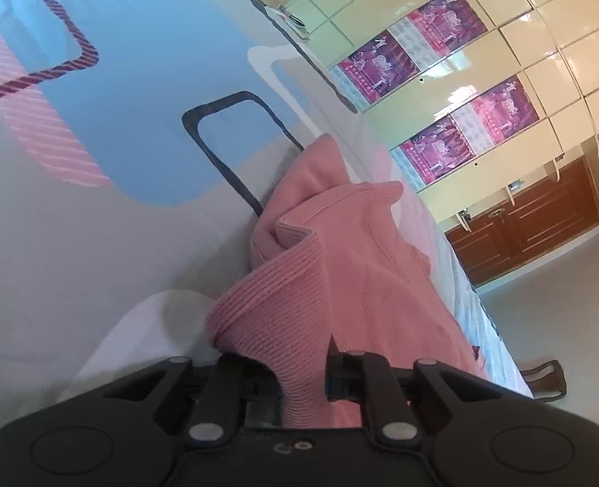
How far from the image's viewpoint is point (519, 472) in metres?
0.04

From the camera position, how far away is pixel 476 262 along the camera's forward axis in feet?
10.26

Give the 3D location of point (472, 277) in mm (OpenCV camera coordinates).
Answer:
(1914, 358, 3239)

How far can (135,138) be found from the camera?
0.13 metres

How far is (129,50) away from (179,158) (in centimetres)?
8.3

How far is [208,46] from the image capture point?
0.712ft

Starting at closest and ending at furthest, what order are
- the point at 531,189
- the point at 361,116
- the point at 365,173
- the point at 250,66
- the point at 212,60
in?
the point at 212,60 → the point at 250,66 → the point at 365,173 → the point at 361,116 → the point at 531,189

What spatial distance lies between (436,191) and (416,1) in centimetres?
146.4

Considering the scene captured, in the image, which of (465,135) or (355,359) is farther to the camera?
(465,135)

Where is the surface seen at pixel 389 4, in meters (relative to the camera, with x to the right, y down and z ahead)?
(0.603, -1.637, 1.722)

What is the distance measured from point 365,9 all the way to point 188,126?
7.560 ft

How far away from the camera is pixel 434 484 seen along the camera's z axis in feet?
0.14

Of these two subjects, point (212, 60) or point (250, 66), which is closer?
point (212, 60)

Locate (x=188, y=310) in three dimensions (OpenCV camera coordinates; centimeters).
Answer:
(-4.1, 2.4, 11.3)

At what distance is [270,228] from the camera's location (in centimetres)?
16.3

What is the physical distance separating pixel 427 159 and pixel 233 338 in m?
2.48

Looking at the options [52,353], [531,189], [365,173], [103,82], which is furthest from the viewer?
[531,189]

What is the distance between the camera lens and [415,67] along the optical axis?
6.349 feet

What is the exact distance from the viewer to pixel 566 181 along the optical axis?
2.33m

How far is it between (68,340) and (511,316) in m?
3.51

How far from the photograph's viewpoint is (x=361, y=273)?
19.5cm

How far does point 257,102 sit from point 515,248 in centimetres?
352.5

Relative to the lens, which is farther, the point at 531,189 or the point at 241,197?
the point at 531,189
